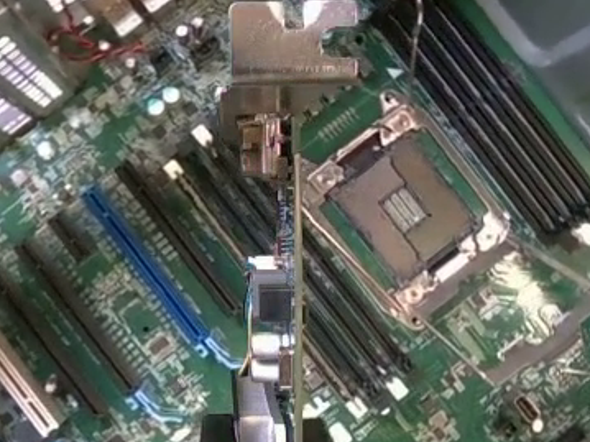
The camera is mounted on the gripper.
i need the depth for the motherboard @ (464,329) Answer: It's 32.4 cm away.
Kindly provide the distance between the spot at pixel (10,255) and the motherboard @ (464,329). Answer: 22.4 cm or so.
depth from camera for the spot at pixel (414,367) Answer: 31.3 cm, roughly.
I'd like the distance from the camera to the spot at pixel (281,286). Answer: Maybe 14.7 cm.
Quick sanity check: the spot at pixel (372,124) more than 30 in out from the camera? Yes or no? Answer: No.
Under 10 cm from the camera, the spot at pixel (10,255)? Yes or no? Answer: No.
